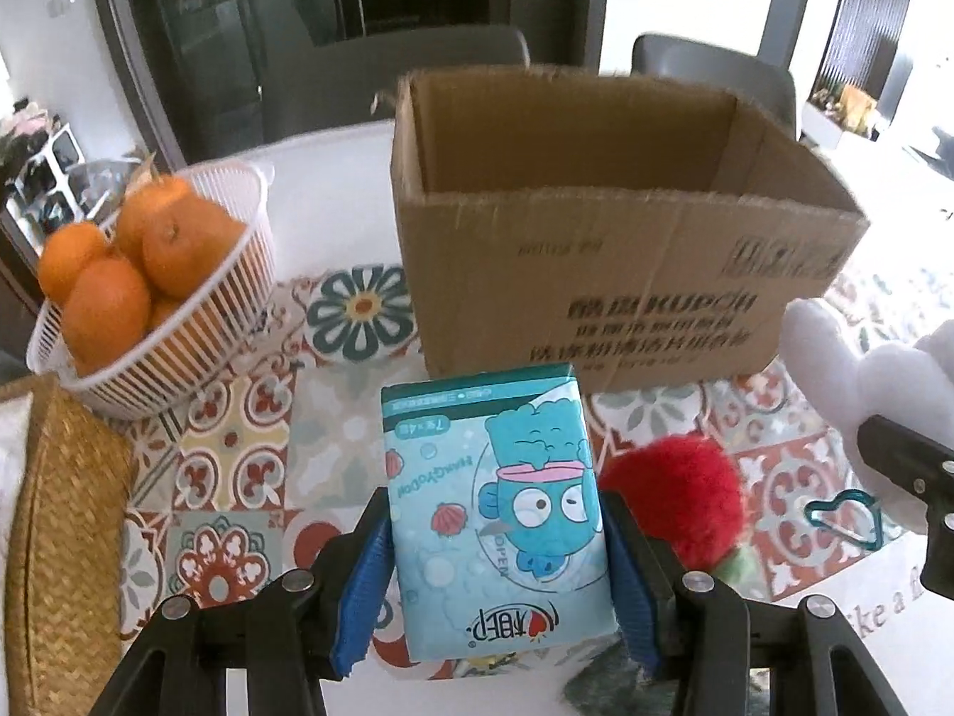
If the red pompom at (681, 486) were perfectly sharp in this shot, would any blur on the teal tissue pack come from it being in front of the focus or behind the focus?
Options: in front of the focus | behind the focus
in front of the focus

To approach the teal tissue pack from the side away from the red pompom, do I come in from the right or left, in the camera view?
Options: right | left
left

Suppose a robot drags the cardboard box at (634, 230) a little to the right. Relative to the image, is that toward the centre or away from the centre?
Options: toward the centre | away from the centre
away from the centre

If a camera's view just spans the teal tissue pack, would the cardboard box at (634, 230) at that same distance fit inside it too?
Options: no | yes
no

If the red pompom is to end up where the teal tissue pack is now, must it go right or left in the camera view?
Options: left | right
left

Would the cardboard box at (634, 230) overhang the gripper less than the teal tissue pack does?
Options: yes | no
no

